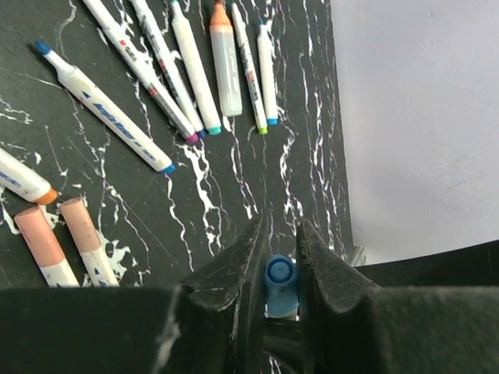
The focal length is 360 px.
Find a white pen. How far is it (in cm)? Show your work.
Pixel: (238, 24)
Endpoints: (234, 4), (264, 133)
Span in the image = √((264 − 234)² + (133 − 4)²) = 132 px
Actual span ≈ 12.8 cm
Depth = focal length × actual span / span in the image = 360 × 12.8 / 132 = 34.9 cm
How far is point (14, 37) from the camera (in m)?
0.18
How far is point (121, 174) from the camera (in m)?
0.23
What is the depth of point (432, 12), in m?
0.57
